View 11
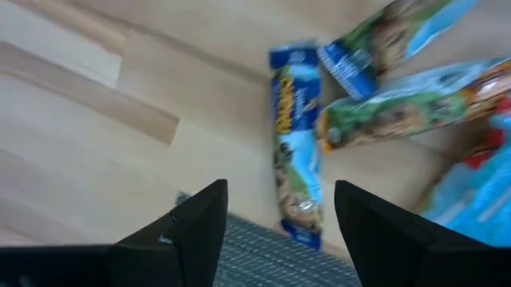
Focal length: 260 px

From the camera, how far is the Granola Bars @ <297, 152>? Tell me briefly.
Somewhere near 15.9 centimetres.

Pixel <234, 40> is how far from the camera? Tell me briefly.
Roughly 16.6 centimetres.

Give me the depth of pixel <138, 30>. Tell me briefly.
About 17.1 centimetres.

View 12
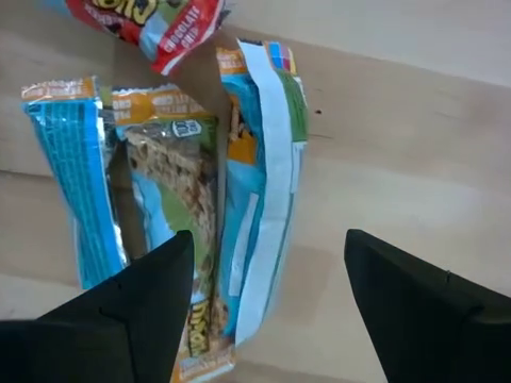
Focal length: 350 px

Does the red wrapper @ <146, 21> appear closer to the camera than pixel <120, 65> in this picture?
Yes.

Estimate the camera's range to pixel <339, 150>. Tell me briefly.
Looks like 15.1 centimetres.

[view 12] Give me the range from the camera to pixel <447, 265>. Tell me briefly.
Maybe 16.9 centimetres.

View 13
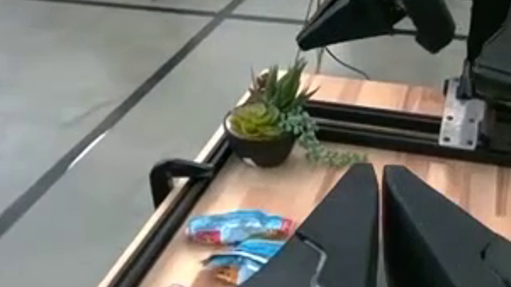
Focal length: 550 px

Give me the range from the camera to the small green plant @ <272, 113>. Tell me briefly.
The small green plant @ <272, 113> sits about 73.2 centimetres away.

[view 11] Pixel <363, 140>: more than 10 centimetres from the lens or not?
Yes.

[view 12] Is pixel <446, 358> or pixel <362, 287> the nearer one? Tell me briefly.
That would be pixel <446, 358>.

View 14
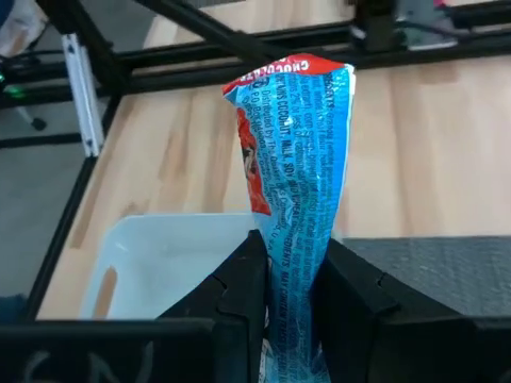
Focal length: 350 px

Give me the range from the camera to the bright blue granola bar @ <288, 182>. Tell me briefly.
The camera is 8.3 centimetres from the bright blue granola bar @ <288, 182>.

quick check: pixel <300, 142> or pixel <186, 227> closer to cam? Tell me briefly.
Pixel <300, 142>.

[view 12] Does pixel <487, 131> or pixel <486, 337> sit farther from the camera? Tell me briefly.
Pixel <487, 131> is further away.

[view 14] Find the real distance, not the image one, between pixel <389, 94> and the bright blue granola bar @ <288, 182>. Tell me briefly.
They're about 36.5 centimetres apart.

